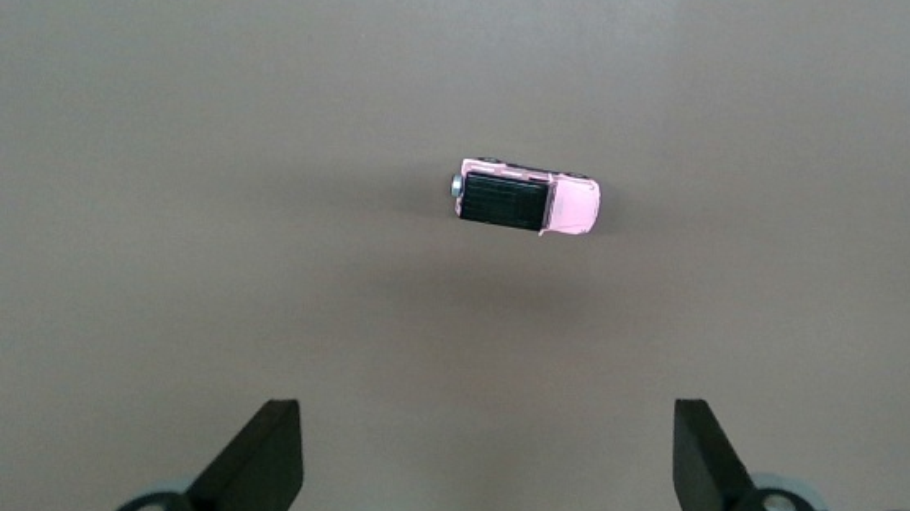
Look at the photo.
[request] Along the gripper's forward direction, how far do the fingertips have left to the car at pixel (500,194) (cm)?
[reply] That'd be 37 cm.
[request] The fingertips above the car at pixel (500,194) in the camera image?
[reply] Nope.
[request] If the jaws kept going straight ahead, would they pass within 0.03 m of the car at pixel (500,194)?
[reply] yep
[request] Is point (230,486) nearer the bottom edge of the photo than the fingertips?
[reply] Yep.
